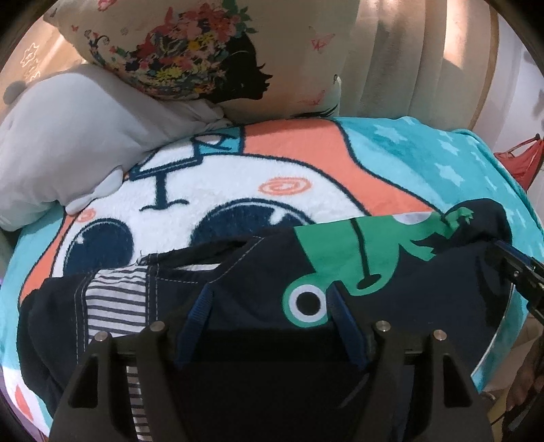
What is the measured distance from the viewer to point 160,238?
0.16 metres

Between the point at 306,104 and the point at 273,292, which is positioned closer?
the point at 273,292

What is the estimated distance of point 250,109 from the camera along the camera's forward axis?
9.69 inches

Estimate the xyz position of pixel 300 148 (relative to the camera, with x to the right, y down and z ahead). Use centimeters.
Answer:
(3.4, -9.0, 22.3)

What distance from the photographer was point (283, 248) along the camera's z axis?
125 mm

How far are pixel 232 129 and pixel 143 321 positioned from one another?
0.24 m

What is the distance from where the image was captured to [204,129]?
0.831 feet

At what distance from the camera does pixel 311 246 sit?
125 millimetres

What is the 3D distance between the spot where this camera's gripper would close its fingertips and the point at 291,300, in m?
0.02

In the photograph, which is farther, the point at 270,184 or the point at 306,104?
the point at 306,104

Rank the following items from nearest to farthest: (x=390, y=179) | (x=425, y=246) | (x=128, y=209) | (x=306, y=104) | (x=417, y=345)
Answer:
(x=417, y=345) → (x=425, y=246) → (x=128, y=209) → (x=390, y=179) → (x=306, y=104)

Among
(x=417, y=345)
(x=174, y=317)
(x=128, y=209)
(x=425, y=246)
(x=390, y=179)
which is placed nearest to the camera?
(x=417, y=345)

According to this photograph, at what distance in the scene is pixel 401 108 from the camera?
0.32m

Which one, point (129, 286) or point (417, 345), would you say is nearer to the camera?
point (417, 345)

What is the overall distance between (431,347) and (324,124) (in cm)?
28.1

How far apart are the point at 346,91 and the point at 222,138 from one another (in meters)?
0.22

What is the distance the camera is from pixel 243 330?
4.36 inches

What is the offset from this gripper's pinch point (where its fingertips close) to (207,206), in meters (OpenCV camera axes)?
(-0.055, -0.053, 0.046)

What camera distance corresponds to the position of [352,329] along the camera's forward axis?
0.08 meters

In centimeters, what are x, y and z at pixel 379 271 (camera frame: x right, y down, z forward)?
(7.2, 2.9, 12.4)

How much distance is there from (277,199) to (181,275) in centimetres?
10.2

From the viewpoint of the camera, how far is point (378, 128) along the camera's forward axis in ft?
0.89

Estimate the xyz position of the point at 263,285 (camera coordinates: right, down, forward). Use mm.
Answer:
(-4, 33, 116)

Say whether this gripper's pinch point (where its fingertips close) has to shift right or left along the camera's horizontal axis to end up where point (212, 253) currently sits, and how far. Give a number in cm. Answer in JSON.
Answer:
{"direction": "left", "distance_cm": 4.0}

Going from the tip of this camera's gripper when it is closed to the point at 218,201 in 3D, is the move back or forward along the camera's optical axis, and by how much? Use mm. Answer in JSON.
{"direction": "forward", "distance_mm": 48}

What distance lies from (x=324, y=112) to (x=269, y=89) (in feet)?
0.37

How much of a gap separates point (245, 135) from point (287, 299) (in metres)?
0.21
